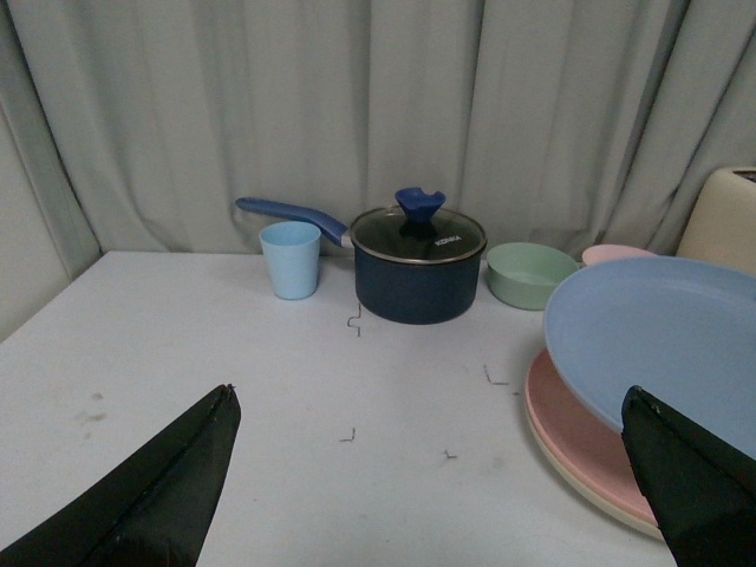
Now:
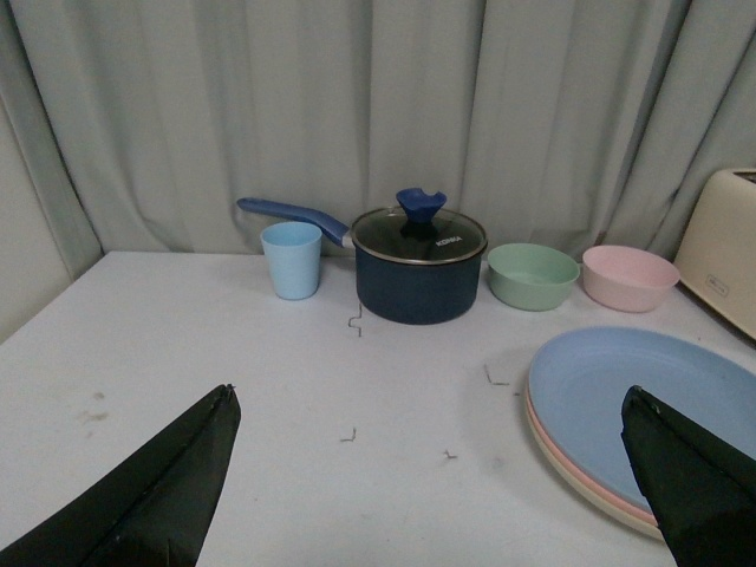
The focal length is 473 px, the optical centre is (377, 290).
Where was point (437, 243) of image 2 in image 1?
[436, 243]
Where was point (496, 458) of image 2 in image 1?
[496, 458]
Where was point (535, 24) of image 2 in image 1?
[534, 22]
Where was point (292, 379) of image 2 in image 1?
[291, 379]
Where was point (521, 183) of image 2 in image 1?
[520, 182]
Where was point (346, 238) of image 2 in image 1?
[345, 237]
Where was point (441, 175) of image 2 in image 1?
[440, 174]
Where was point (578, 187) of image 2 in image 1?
[577, 186]
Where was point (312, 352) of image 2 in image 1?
[311, 352]
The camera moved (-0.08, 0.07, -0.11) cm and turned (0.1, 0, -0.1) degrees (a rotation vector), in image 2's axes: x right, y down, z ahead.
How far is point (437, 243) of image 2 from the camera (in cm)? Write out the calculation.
In image 1: (436, 243)
Lens distortion: small
With the camera's turn undone = (436, 243) rotated by (-0.1, 0, 0.1) degrees = (436, 244)
Parallax in x = 436 - 437 = -1 px, too small to triangulate
Depth ≈ 55.6 cm
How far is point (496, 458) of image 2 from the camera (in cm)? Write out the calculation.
In image 1: (496, 458)
Lens distortion: small
With the camera's turn undone = (496, 458) rotated by (-0.1, 0, 0.1) degrees = (496, 459)
Parallax in y = 459 - 458 = 1 px, too small to triangulate
Depth ≈ 40.6 cm
